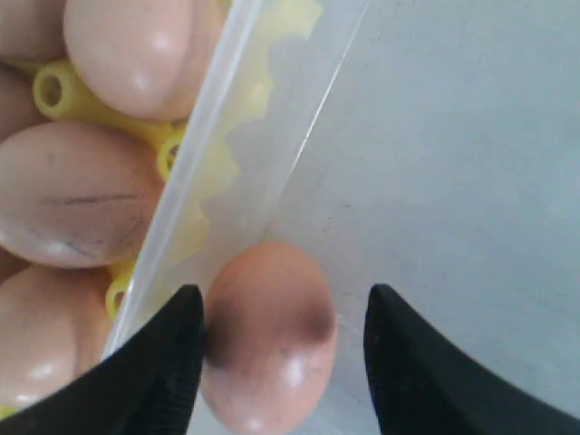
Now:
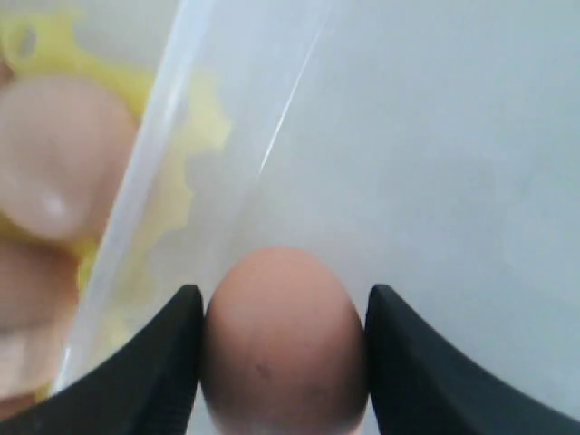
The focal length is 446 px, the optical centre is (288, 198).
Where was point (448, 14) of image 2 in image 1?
out of view
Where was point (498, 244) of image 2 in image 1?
out of view
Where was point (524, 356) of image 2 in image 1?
out of view
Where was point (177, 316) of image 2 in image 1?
on the gripper
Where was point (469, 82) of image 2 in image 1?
out of view
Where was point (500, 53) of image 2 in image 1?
out of view
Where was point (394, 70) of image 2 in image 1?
out of view
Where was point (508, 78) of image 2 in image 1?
out of view
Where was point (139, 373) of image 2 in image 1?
on the gripper
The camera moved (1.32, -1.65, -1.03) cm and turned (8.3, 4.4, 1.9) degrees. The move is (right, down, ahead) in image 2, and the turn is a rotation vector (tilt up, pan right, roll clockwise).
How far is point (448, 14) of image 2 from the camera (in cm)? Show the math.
Same point in image 1: out of view, so can't triangulate
Estimated depth ≈ 13.8 cm
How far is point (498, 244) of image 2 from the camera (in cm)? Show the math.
Same point in image 1: out of view, so can't triangulate
Estimated depth ≈ 13.9 cm
